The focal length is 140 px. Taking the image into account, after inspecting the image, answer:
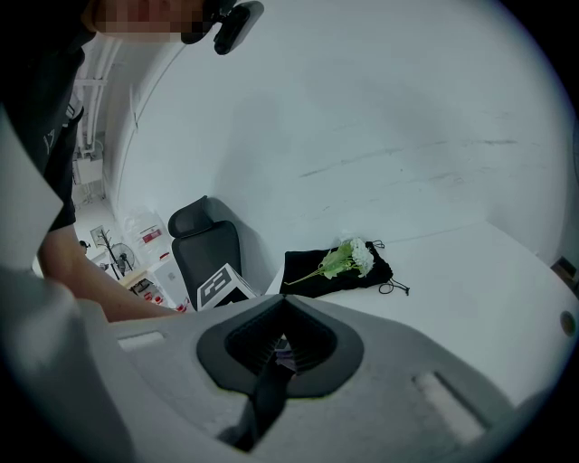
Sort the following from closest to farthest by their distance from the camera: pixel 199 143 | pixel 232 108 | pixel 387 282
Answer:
pixel 387 282, pixel 232 108, pixel 199 143

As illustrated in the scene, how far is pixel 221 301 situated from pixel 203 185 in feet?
2.171

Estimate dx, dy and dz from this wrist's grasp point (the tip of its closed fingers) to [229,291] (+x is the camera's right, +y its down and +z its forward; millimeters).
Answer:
(-62, 20, 43)

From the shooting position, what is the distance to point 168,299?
3.169 feet

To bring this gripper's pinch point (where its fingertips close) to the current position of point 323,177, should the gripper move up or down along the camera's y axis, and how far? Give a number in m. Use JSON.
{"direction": "up", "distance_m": 0.226}

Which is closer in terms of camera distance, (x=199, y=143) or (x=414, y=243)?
(x=414, y=243)

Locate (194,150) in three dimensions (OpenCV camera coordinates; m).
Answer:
(-0.462, -0.400, 0.551)

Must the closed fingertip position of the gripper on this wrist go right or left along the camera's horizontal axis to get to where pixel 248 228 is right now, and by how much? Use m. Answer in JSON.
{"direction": "left", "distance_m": 0.170}

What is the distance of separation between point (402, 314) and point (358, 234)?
299 millimetres

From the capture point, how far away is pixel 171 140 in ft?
1.887

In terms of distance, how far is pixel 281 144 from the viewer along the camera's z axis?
0.421 m

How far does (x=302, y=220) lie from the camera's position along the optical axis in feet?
1.674

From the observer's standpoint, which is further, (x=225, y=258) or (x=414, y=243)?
(x=225, y=258)

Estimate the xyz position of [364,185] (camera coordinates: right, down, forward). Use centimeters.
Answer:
(24.4, -14.2, 39.0)

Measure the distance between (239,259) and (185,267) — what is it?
0.444 metres

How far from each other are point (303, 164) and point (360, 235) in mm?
319

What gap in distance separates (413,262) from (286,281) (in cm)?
39.6

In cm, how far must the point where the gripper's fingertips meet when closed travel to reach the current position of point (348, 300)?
27.3

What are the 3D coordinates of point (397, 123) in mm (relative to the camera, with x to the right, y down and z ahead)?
(325, -316, 275)

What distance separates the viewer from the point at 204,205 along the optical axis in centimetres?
58.0

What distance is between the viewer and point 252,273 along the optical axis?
74.1 cm

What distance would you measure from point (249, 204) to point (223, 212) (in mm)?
170

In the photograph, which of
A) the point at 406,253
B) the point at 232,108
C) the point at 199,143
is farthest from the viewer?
the point at 199,143

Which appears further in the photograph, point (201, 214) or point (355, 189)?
point (201, 214)

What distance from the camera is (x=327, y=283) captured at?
0.355m

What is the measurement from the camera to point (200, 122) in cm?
47.8

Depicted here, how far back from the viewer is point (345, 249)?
0.378m
